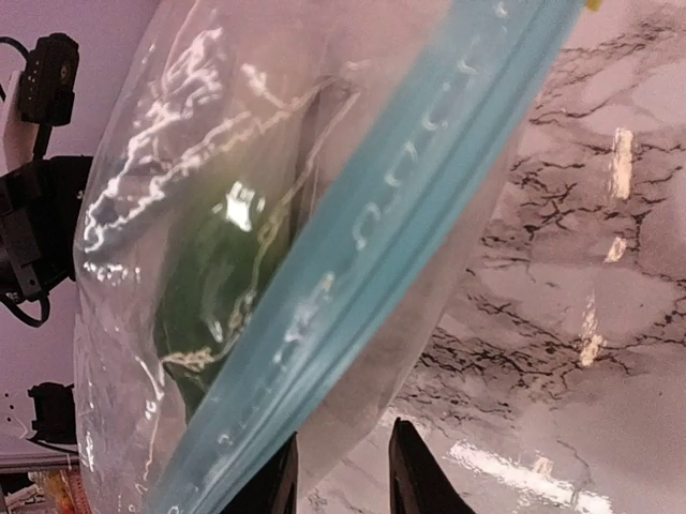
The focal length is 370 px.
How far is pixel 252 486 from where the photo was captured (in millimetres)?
65

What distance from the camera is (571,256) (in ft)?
0.37

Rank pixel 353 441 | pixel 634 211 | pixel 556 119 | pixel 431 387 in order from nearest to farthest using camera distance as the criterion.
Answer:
1. pixel 634 211
2. pixel 556 119
3. pixel 431 387
4. pixel 353 441

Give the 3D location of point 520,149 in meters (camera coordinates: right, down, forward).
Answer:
(0.072, -0.041, 0.128)

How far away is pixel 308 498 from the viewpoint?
0.613 ft

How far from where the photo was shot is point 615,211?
3.98 inches

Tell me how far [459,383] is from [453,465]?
3.7cm

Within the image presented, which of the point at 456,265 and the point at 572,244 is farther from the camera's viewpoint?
the point at 456,265

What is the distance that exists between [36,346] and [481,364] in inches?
29.97

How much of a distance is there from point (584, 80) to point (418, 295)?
0.11 m

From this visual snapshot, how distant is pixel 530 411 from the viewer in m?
0.12

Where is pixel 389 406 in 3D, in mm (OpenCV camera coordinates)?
(25, 70, 158)

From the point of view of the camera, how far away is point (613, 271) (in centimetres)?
10.1

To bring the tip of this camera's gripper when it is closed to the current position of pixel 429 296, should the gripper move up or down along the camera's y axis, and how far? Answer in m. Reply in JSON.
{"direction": "up", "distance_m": 0.034}

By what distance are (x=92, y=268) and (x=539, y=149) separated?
0.22m

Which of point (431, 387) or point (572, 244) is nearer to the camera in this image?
point (572, 244)

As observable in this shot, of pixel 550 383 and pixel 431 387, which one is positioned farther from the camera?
pixel 431 387

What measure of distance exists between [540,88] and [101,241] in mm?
222

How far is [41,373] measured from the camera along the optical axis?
0.55 meters

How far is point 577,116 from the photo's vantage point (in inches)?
4.38

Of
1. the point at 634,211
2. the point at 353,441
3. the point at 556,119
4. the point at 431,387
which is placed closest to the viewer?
the point at 634,211

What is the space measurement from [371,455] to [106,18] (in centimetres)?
81.3

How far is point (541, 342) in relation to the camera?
4.57 inches

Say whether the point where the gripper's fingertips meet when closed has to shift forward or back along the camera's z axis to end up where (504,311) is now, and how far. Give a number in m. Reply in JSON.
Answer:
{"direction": "forward", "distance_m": 0.034}

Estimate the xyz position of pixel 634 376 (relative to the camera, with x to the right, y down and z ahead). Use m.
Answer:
(0.100, 0.041, 0.091)

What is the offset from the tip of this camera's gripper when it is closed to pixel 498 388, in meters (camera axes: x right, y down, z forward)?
(0.060, 0.000, 0.031)

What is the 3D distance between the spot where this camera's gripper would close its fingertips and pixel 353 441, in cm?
8.9
